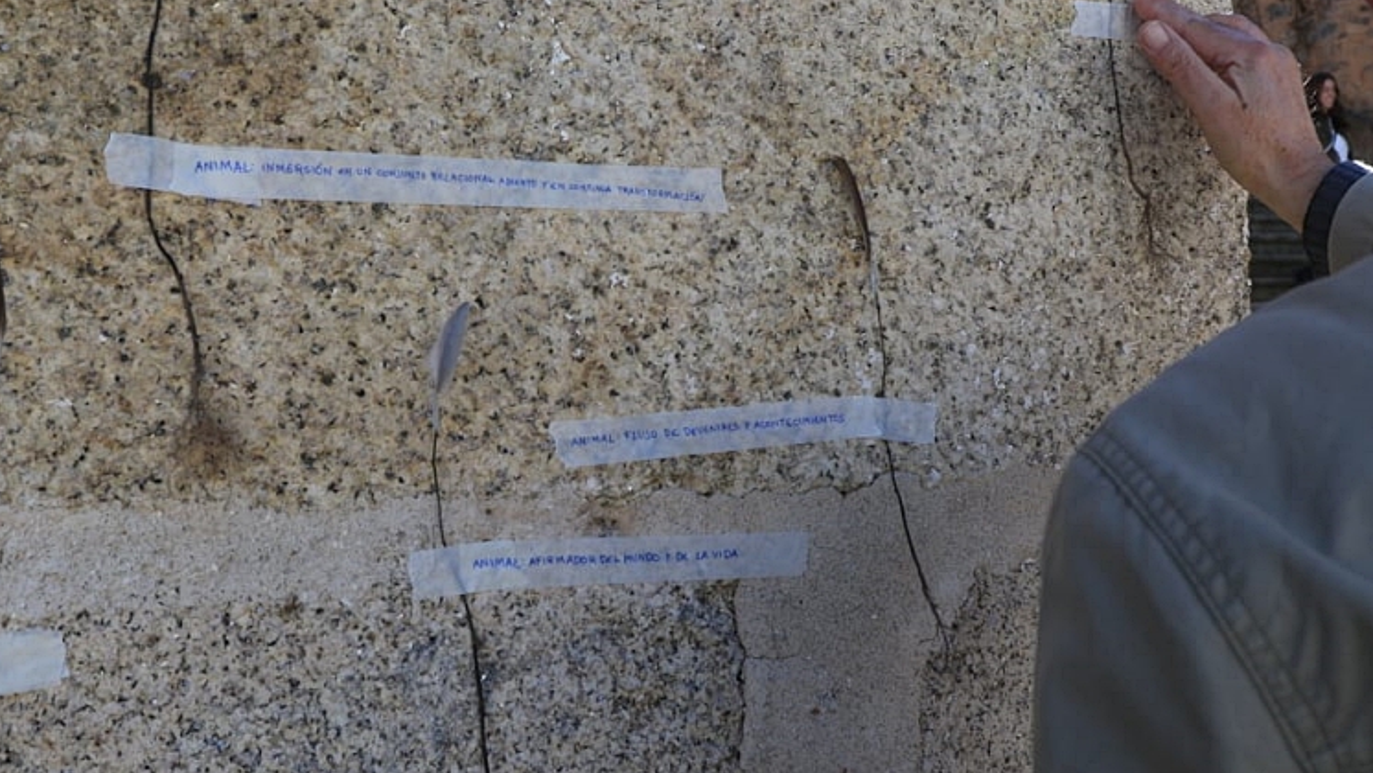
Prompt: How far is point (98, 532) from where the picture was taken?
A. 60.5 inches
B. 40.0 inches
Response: B.

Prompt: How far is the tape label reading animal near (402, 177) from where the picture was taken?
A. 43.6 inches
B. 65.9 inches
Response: A.

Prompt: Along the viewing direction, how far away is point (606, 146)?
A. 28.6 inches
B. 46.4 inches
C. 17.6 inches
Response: B.

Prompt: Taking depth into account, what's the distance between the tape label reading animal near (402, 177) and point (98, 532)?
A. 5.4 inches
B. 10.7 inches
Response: B.

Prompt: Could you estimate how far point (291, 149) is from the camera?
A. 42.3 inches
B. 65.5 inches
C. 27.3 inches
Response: A.

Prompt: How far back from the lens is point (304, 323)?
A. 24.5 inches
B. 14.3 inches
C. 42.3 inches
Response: C.

